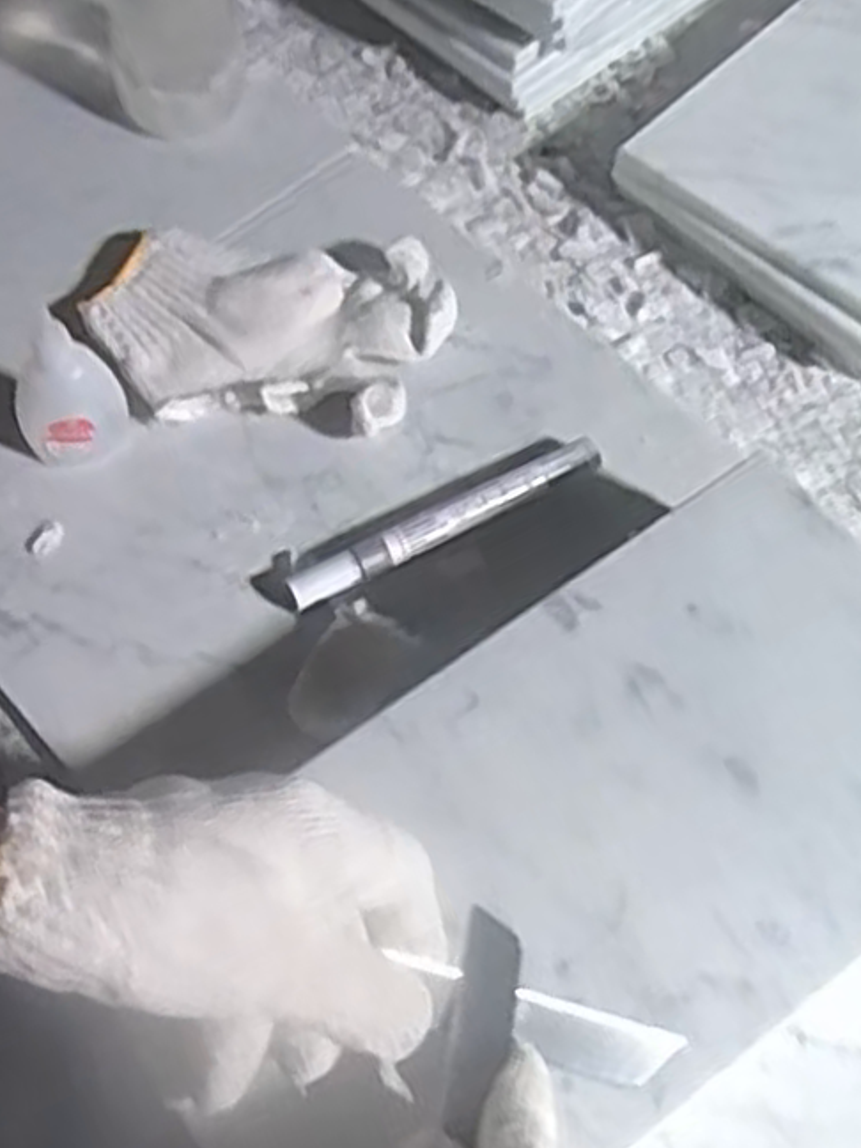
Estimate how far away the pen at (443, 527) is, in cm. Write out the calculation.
Edges: (268, 597), (597, 449)
Actual size across the line of sight ≈ 15.0 cm
Size in the image = √((597 - 268)² + (597 - 449)²) = 361 px
Focal length ≈ 1220 px
Depth = focal length × actual size / size in the image = 1220 × 15.0 / 361 = 50.7 cm
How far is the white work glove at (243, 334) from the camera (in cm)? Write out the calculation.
Edges: (74, 312), (457, 324)
Actual size across the line of sight ≈ 17.2 cm
Size in the image = √((457 - 74)² + (324 - 312)²) = 383 px
Depth = focal length × actual size / size in the image = 1220 × 17.2 / 383 = 54.8 cm
